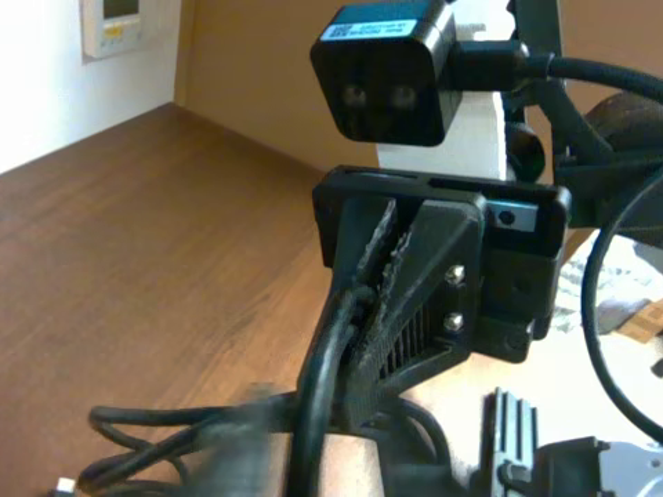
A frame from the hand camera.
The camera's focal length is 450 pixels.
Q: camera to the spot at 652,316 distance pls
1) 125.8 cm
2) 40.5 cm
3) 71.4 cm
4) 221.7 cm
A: 4
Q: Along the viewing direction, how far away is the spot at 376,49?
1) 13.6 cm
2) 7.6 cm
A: 1
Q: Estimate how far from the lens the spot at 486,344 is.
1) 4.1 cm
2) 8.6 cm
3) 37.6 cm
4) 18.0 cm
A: 4
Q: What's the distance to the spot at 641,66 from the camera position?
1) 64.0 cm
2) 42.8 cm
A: 1
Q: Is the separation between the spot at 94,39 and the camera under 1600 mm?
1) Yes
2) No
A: 1
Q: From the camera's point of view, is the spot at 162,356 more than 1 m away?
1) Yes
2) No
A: 2
